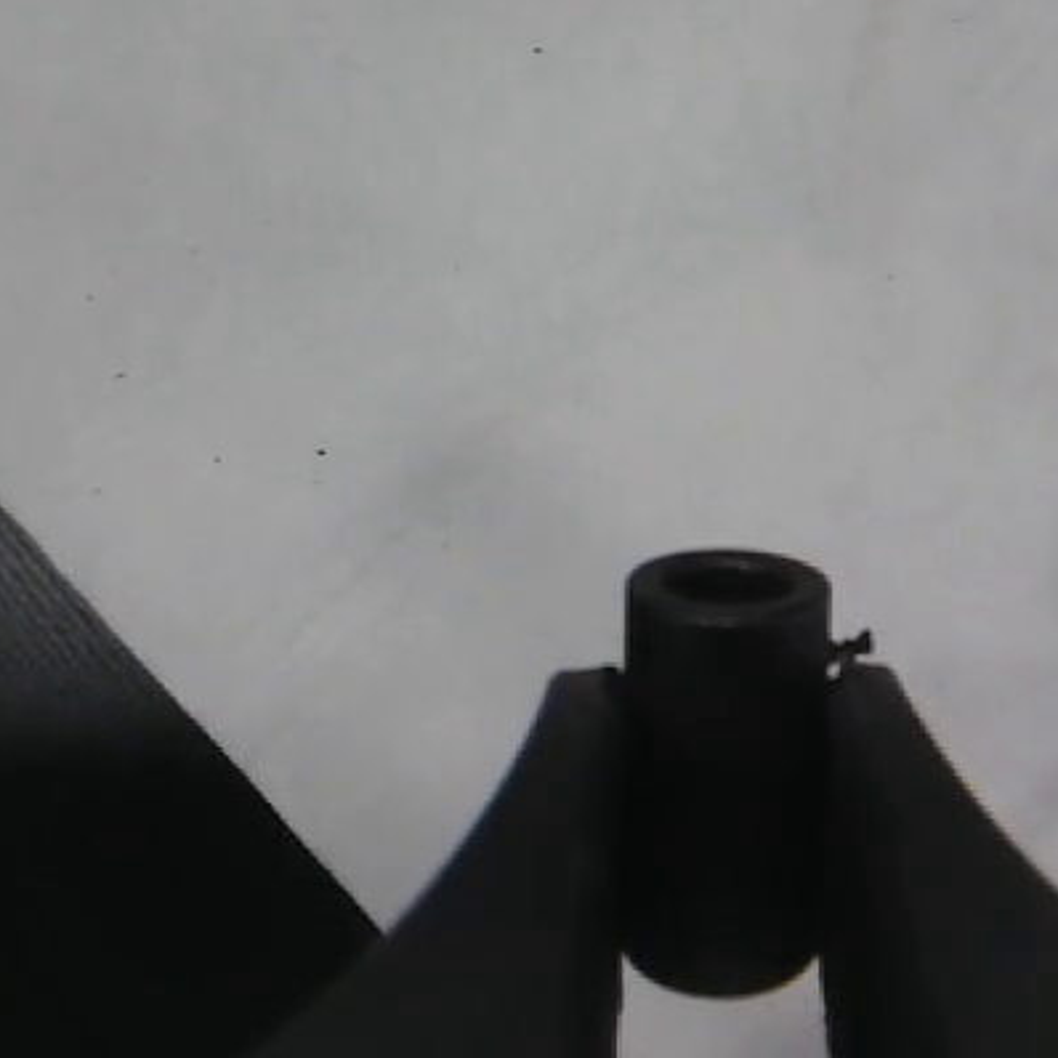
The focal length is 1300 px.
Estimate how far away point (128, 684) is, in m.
0.307
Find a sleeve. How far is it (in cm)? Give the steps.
Position in the image: (724, 764)
Edge pixels: (720, 998), (734, 551)
Span in pixels = √((734 − 720)² + (998 − 551)²) = 447 px
True span ≈ 3.6 cm
Distance from the camera = focal length × true span ÷ span in pixels = 1300 × 3.6 ÷ 447 = 10.5 cm
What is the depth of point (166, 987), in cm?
30.4
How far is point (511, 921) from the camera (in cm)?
7.7
